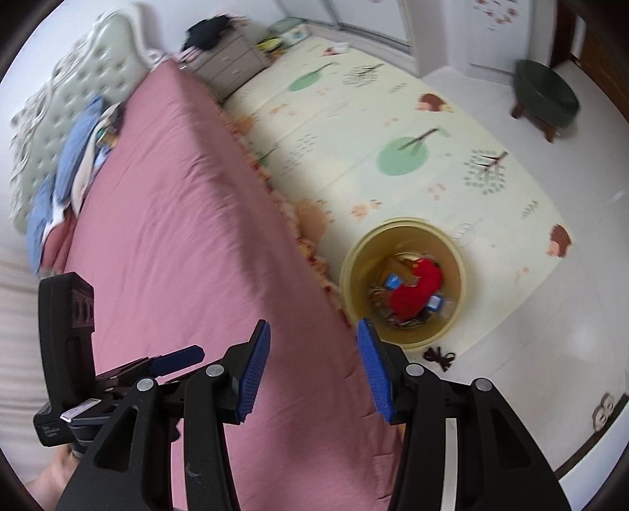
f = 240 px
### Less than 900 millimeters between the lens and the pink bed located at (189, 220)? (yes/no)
yes

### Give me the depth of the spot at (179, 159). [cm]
The camera is 47.0 centimeters from the spot at (179, 159).

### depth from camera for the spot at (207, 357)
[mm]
334 millimeters, roughly.

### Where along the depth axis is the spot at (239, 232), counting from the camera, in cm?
Close to 39.6 centimeters.

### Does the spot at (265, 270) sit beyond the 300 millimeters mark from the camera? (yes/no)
yes

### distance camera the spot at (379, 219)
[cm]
Somewhere near 79.0 centimeters.

